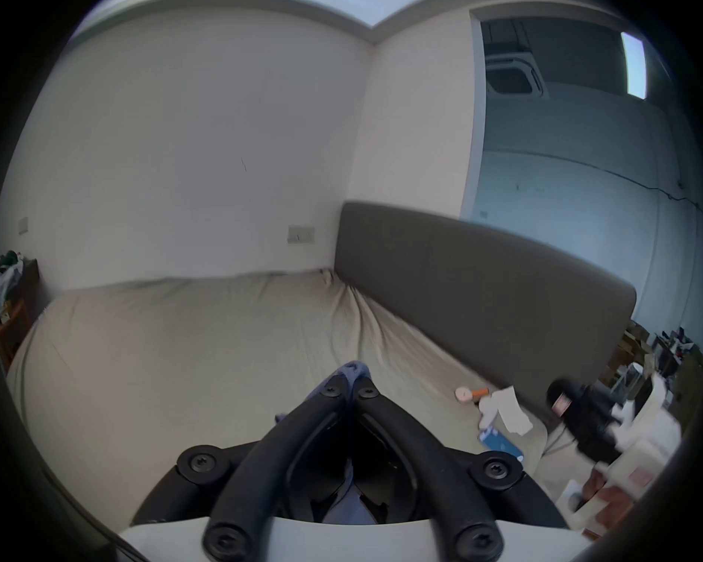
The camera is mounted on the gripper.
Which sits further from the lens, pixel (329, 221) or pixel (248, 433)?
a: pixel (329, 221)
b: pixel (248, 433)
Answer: a: pixel (329, 221)
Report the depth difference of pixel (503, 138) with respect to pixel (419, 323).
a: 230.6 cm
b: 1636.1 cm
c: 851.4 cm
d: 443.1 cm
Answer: a: 230.6 cm
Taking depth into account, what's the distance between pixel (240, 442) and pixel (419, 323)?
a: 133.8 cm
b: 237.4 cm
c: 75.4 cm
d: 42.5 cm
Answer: c: 75.4 cm
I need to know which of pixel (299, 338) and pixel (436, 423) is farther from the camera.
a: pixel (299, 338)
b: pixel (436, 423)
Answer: a: pixel (299, 338)
